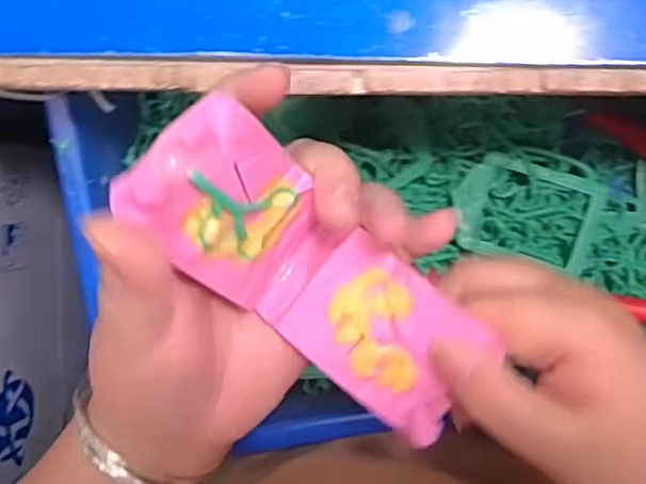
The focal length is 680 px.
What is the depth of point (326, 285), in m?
0.195
